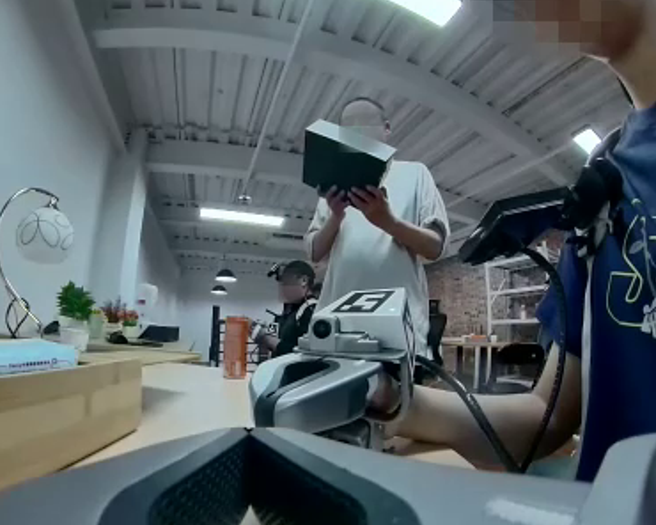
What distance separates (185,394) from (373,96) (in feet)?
10.91

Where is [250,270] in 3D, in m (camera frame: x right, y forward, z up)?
(-1.441, 4.950, -0.133)

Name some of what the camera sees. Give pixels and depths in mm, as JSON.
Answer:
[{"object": "container", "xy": [6, 423], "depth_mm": 67}]

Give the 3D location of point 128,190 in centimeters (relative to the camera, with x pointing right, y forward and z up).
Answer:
(-211.5, 240.0, 89.1)

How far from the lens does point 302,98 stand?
2.84 metres

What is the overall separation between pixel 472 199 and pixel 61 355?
19.974ft

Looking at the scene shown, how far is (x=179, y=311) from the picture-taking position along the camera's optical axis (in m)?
4.22

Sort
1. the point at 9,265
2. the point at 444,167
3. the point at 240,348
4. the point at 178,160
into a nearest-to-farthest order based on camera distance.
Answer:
1. the point at 240,348
2. the point at 9,265
3. the point at 178,160
4. the point at 444,167

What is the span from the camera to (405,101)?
2.97 meters

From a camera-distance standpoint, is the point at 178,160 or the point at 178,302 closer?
the point at 178,160

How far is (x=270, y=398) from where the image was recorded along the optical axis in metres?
0.13

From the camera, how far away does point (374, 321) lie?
224mm

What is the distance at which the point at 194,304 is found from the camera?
14.323 feet

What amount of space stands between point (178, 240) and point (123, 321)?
11.163 ft

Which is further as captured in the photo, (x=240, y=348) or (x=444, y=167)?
(x=444, y=167)

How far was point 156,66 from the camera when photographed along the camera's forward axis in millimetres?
2013

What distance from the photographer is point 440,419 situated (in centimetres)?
28.0

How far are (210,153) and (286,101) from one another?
116.4 centimetres
